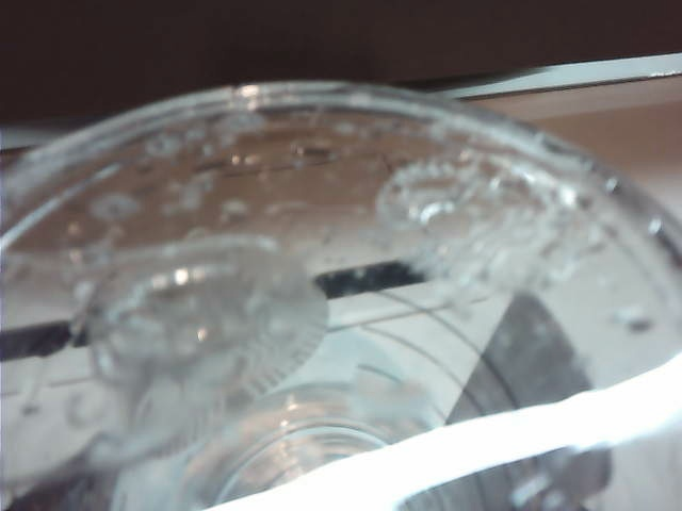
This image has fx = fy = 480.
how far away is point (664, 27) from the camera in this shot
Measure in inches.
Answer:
It's roughly 11.9 inches from the lens.
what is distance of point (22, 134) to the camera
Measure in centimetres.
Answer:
Somewhere near 26.4 centimetres.
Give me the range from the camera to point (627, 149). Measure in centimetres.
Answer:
About 27.5 centimetres.
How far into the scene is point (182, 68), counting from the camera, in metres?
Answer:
Approximately 0.247 metres.
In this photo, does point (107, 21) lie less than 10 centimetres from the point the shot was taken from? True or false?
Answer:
false
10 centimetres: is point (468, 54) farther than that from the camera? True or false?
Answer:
true
